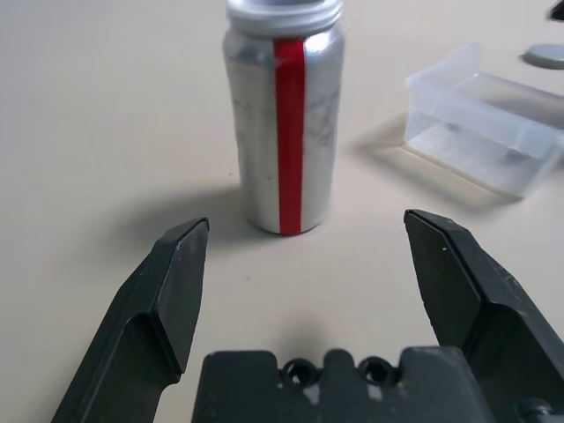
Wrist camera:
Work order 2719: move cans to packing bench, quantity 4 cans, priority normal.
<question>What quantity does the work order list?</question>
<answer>The work order lists 4 cans.</answer>
<question>What's the camera depth reading for pixel (551,66)? Roughly is fine.</question>
<answer>34 centimeters</answer>
<question>Check: the point near (546,55) nearer than 69 centimeters to camera? Write 1 for yes and 0 for no.</question>
<answer>1</answer>
<question>I want to know how far pixel (53,77) is from the camera. Roughly is fine.</question>
<answer>35 centimeters</answer>
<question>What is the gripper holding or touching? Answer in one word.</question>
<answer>Nothing</answer>
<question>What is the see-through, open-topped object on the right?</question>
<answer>It is a clear plastic container.</answer>
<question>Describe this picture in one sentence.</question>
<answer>A black two-fingered gripper is open in front of a silver can with a red stripe on a pale surface, with a clear plastic container off to the right.</answer>
